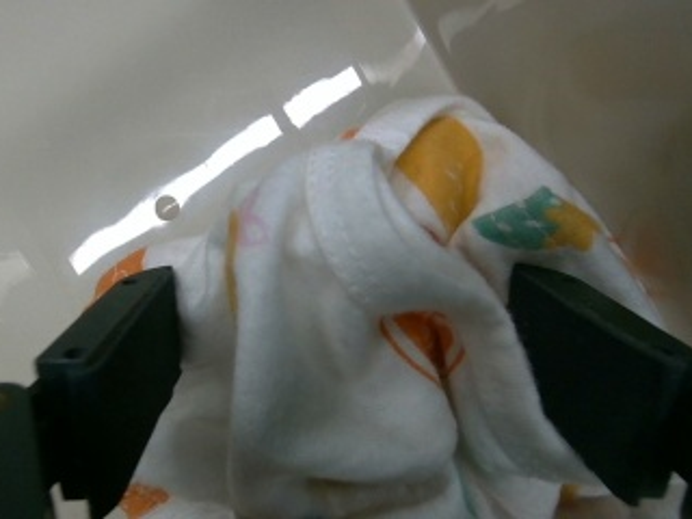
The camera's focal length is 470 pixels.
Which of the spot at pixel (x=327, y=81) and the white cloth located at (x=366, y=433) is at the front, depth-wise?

The nearer to the camera, of the spot at pixel (x=327, y=81) and the white cloth located at (x=366, y=433), is the white cloth located at (x=366, y=433).

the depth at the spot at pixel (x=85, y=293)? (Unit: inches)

In this image, the depth of the spot at pixel (x=85, y=293) is roughly 5.1 in.

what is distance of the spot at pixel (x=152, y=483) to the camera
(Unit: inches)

In camera coordinates, the spot at pixel (x=152, y=483) has a depth of 3.7 in.

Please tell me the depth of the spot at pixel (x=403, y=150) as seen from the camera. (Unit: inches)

Seen from the camera, the spot at pixel (x=403, y=150) lies at a depth of 3.5 in.

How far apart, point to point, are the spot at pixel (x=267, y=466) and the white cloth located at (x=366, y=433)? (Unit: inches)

Going straight from the spot at pixel (x=267, y=466) to the white cloth located at (x=366, y=433) covers 0.7 in.

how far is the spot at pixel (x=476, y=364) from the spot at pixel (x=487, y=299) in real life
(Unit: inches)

The Euclidean distance from the spot at pixel (x=487, y=299) to the spot at pixel (x=476, y=364) measures 0.5 in.

